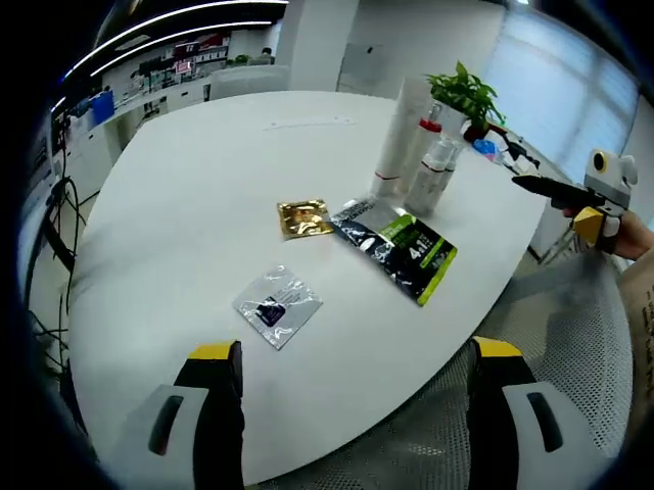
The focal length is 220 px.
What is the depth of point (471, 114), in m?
0.72
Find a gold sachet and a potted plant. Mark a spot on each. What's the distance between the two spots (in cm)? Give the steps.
Gold sachet: pixel (302, 218), depth ≈ 26.0 cm
Potted plant: pixel (462, 91), depth ≈ 68.0 cm
Gap across the image ≈ 89.8 cm
Depth gap = 68.0 − 26.0 = 42.0 cm
Straight-line distance = √(gap across the image² + depth gap²) = √(89.8² + 42.0²) = 99.1 cm
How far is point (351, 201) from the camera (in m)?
0.30
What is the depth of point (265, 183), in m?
0.30
